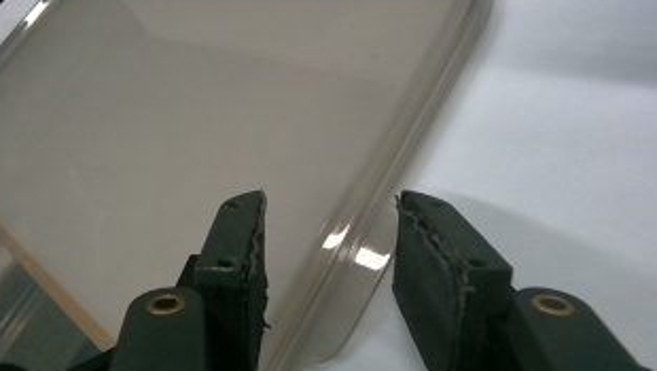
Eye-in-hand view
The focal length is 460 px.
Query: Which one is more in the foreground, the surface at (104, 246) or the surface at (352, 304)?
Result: Going with the surface at (352, 304).
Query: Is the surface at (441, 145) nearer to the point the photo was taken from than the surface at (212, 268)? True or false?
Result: False
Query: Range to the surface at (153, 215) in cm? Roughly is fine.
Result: Close to 16 cm.
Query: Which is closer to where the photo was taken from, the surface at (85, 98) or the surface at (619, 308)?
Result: The surface at (619, 308) is nearer.
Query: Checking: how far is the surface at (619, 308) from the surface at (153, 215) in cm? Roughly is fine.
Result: They're about 14 cm apart.
